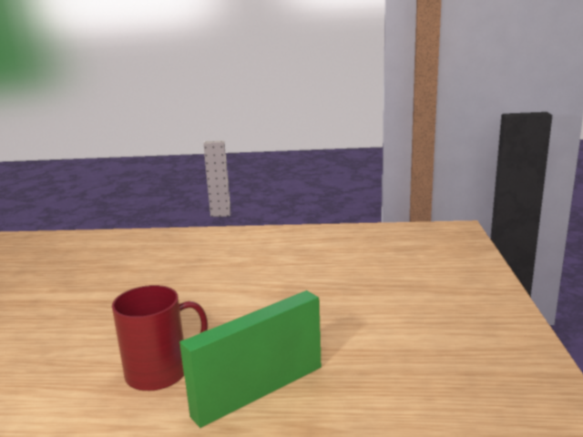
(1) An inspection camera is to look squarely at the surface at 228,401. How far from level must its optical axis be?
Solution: ~0°
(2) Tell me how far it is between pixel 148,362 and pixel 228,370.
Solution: ~4.8 in
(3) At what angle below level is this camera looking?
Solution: ~21°
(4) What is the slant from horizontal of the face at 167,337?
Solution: ~90°
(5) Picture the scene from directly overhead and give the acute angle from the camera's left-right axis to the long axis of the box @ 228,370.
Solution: ~38°
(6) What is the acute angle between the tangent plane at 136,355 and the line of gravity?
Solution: ~0°
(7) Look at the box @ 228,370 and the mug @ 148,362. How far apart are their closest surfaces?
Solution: ~2.8 in
